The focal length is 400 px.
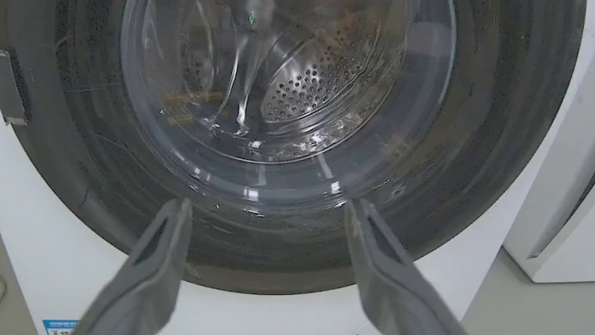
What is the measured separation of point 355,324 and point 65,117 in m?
0.459

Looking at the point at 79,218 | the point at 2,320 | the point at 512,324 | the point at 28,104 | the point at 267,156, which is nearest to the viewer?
the point at 28,104

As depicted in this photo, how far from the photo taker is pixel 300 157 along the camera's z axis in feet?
1.514

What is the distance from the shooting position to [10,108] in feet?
1.004

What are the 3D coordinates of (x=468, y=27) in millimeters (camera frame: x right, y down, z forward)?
(153, -126, 365)

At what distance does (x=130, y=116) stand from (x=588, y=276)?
98.2 centimetres

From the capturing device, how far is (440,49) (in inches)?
15.52

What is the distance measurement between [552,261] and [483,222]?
0.463m

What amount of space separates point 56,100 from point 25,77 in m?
0.029

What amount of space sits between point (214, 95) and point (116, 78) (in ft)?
0.327

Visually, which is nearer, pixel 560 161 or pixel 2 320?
pixel 2 320

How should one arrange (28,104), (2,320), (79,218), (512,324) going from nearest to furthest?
(28,104) → (79,218) → (2,320) → (512,324)

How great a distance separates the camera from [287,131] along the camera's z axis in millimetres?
453

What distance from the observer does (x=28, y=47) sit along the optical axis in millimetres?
300

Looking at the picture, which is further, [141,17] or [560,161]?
[560,161]

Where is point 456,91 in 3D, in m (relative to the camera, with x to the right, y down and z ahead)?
(0.155, -0.074, 0.397)

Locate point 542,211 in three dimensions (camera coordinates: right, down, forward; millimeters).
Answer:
(512, 93, 839)

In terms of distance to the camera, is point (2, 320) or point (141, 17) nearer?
point (141, 17)

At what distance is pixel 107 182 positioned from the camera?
36.9 cm

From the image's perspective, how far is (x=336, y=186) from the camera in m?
0.456

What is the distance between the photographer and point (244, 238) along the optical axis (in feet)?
1.385

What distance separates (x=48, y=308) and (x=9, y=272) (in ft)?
1.169

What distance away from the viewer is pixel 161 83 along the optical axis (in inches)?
15.16
